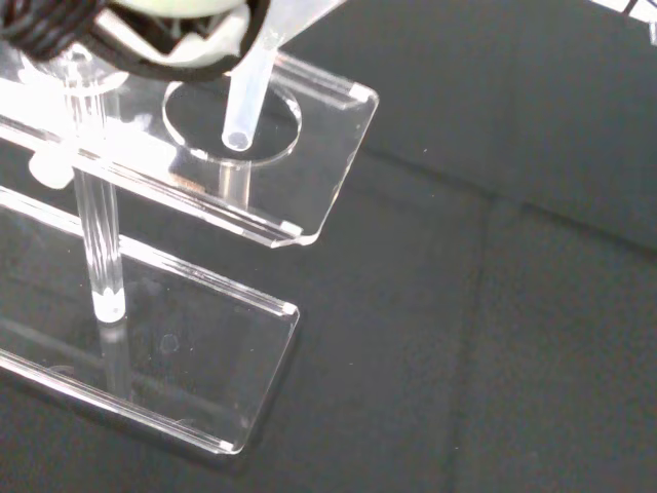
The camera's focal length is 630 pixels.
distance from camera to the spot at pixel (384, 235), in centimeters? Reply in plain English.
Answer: The distance between the lens and the spot at pixel (384, 235) is 44 centimeters.
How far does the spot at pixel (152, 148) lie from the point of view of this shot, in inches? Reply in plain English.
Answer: The spot at pixel (152, 148) lies at roughly 8 inches from the camera.
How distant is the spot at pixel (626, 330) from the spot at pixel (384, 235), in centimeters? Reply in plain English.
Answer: The real-world distance between the spot at pixel (384, 235) and the spot at pixel (626, 330) is approximately 18 centimeters.
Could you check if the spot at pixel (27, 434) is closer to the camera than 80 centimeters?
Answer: Yep
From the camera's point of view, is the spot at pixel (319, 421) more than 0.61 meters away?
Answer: Nope
